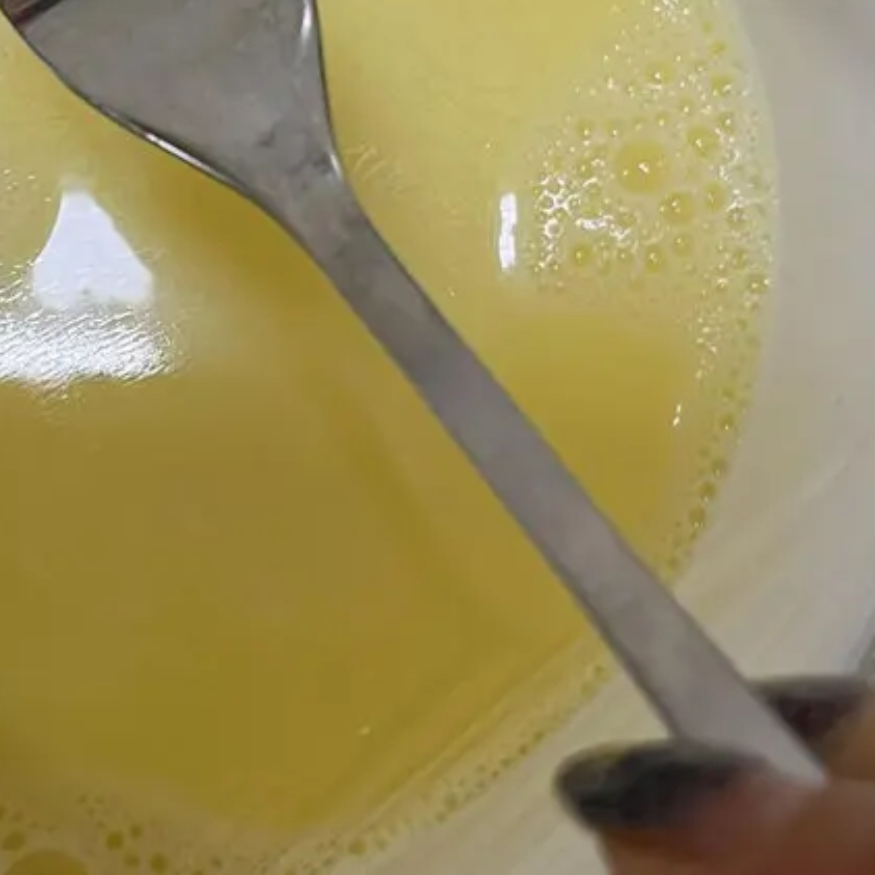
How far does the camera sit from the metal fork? The distance from the camera to the metal fork is 23.1cm.
